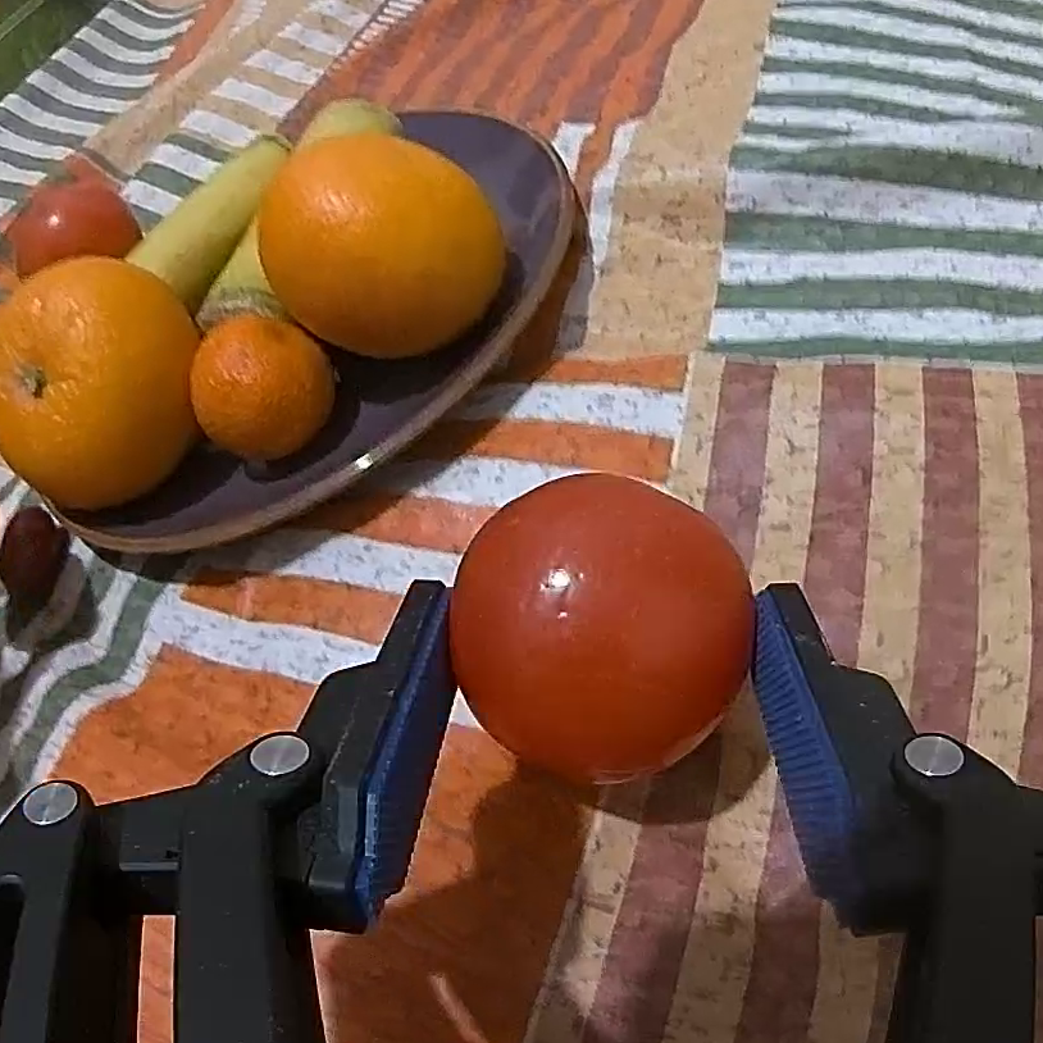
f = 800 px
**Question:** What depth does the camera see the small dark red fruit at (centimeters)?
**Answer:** 18.3 centimeters.

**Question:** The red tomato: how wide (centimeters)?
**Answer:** 4.4 centimeters.

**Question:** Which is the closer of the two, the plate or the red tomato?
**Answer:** The red tomato.

